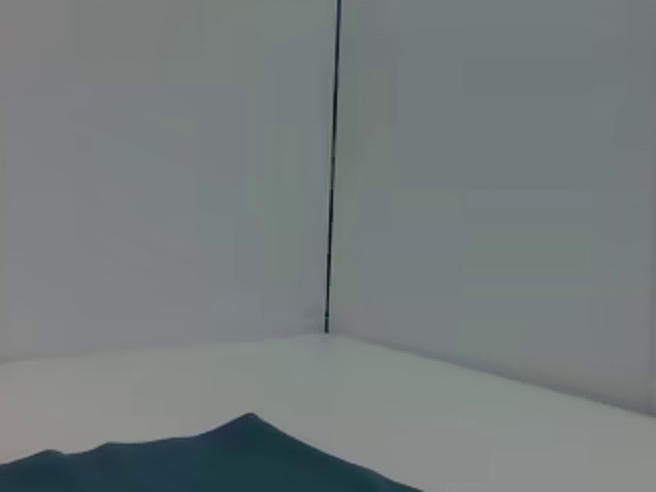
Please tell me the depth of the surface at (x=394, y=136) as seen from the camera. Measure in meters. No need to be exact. 1.22 meters
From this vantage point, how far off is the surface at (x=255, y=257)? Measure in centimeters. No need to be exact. 123 centimeters
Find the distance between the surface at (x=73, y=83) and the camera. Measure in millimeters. 1082 millimeters
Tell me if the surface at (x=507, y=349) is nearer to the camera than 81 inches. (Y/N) Y
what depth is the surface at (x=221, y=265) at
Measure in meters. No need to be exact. 1.21 meters
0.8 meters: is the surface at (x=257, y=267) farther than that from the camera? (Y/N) Y
